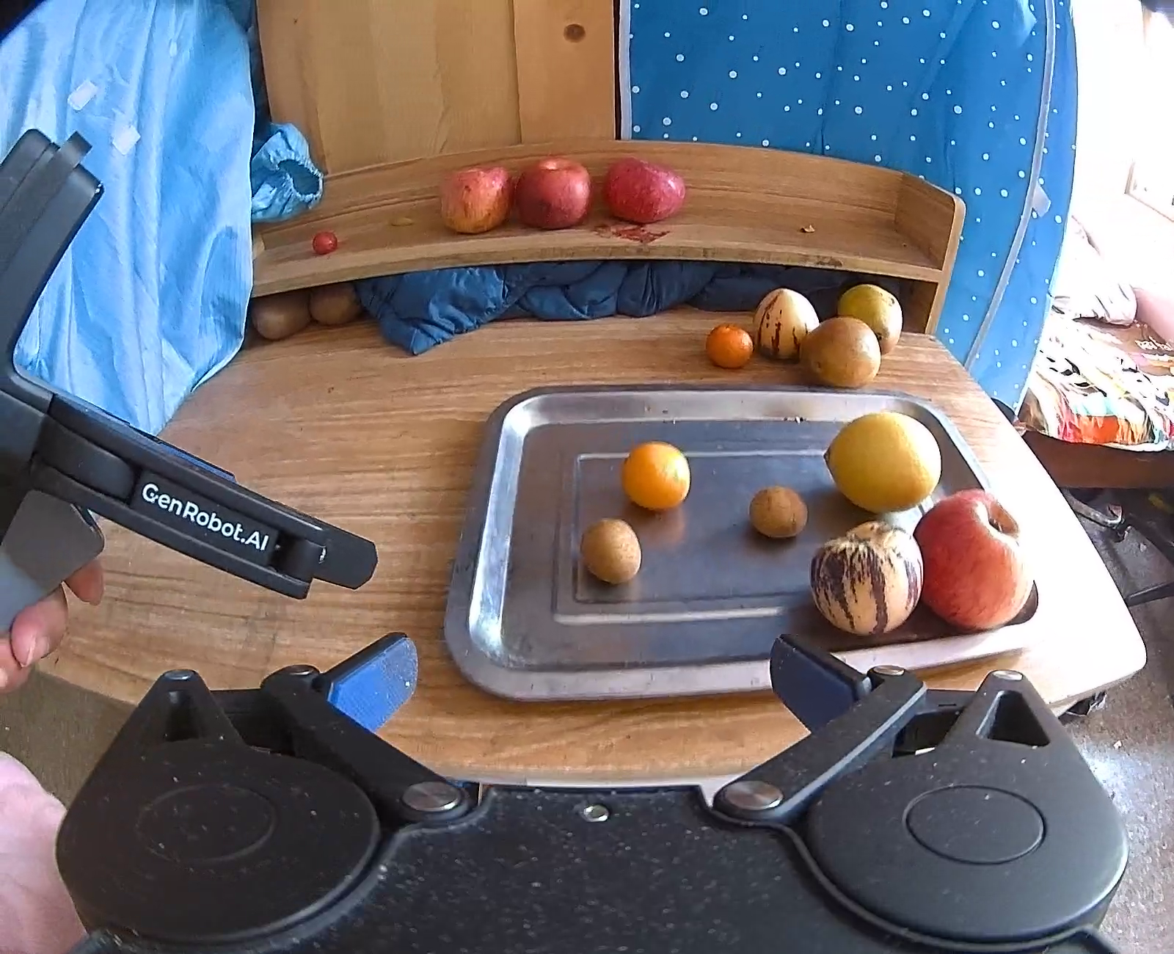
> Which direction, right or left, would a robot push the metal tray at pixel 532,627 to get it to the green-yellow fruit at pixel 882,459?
right
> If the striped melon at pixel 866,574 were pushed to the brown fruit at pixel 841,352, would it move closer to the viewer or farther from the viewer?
farther
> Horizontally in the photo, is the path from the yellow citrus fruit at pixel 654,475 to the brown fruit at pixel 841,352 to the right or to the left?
right
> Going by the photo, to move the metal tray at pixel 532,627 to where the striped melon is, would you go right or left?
right
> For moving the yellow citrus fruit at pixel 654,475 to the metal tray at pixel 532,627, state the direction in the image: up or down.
down
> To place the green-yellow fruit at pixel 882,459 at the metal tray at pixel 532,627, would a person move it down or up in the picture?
down
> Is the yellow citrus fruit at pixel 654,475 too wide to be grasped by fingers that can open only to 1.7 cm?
yes
